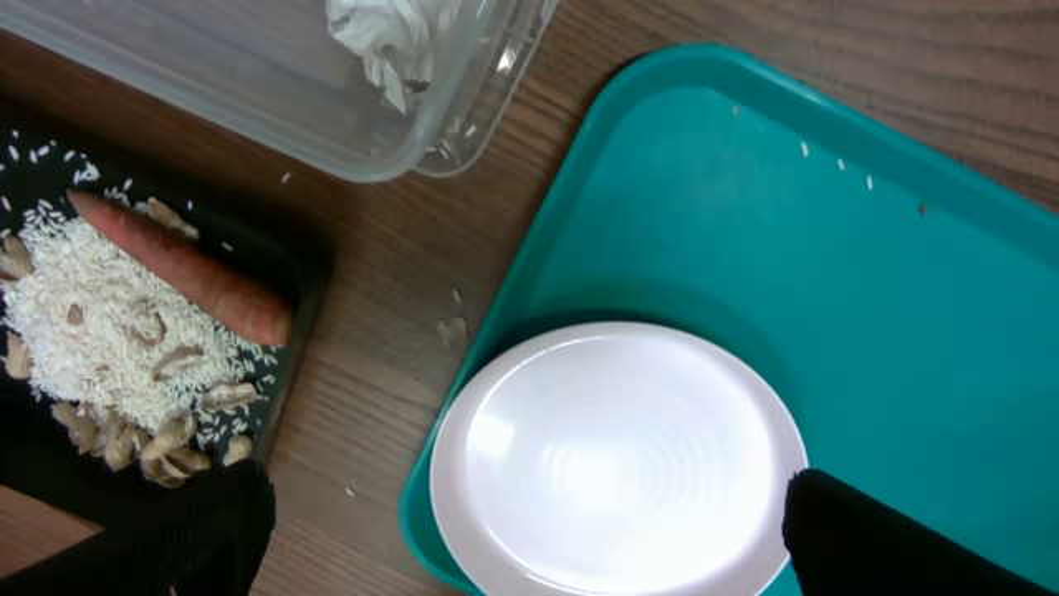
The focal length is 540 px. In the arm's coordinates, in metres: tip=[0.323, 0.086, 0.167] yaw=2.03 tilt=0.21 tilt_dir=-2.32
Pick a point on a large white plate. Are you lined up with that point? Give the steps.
Large white plate: pixel (619, 449)
Going straight down, the gripper lands at: (557, 277)
Gap right in the picture ≈ 0.035 m
Gap up in the picture ≈ -0.092 m
Picture right, in the arm's axes = (cos(yaw), sin(yaw)) = (cos(2.03), sin(2.03)) = (-0.443, 0.896)
Picture up, in the arm's axes = (-sin(yaw), cos(yaw)) = (-0.896, -0.443)
Move = gap right × picture right + gap up × picture up = 0.035 × (-0.443, 0.896) + (-0.092) × (-0.896, -0.443) = (0.067, 0.072) m
Goal = tip + move = (0.323, 0.086) + (0.067, 0.072) = (0.390, 0.158) m
Length of the move = √(0.067² + 0.072²) = 0.098 m
Lined up (within 0.02 m)? 0.098 ≥ 0.02, so no
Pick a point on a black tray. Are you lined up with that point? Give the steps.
Black tray: pixel (68, 479)
Going straight down, the gripper lands at: (557, 277)
Gap right in the picture ≈ -0.278 m
Gap up in the picture ≈ -0.125 m
Picture right, in the arm's axes = (cos(yaw), sin(yaw)) = (cos(2.03), sin(2.03)) = (-0.443, 0.896)
Picture up, in the arm's axes = (-sin(yaw), cos(yaw)) = (-0.896, -0.443)
Move = gap right × picture right + gap up × picture up = -0.278 × (-0.443, 0.896) + (-0.125) × (-0.896, -0.443) = (0.235, -0.194) m
Goal = tip + move = (0.323, 0.086) + (0.235, -0.194) = (0.558, -0.108) m
Length of the move = √(0.235² + (-0.194)²) = 0.305 m
Lined up (within 0.02 m)? 0.305 ≥ 0.02, so no
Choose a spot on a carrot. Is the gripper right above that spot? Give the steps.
Carrot: pixel (234, 298)
Going straight down, the gripper lands at: (557, 277)
Gap right in the picture ≈ -0.150 m
Gap up in the picture ≈ -0.008 m
Picture right, in the arm's axes = (cos(yaw), sin(yaw)) = (cos(2.03), sin(2.03)) = (-0.443, 0.896)
Picture up, in the arm's axes = (-sin(yaw), cos(yaw)) = (-0.896, -0.443)
Move = gap right × picture right + gap up × picture up = -0.150 × (-0.443, 0.896) + (-0.008) × (-0.896, -0.443) = (0.074, -0.131) m
Goal = tip + move = (0.323, 0.086) + (0.074, -0.131) = (0.397, -0.045) m
Length of the move = √(0.074² + (-0.131)²) = 0.150 m
Lined up (within 0.02 m)? 0.150 ≥ 0.02, so no
